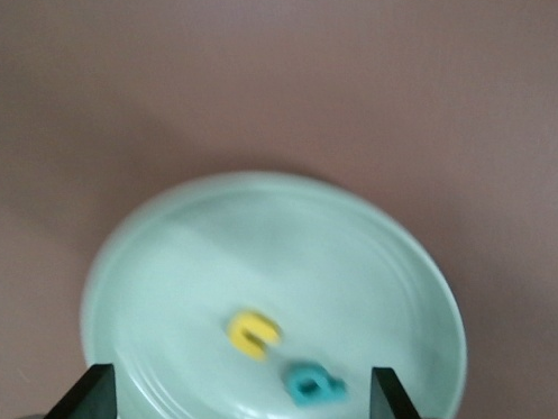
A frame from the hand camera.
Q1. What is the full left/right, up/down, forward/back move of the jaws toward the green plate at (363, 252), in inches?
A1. You'd move 2.2 inches to the right, 1.4 inches up and 2.3 inches forward.

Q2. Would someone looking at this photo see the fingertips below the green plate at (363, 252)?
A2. Yes.

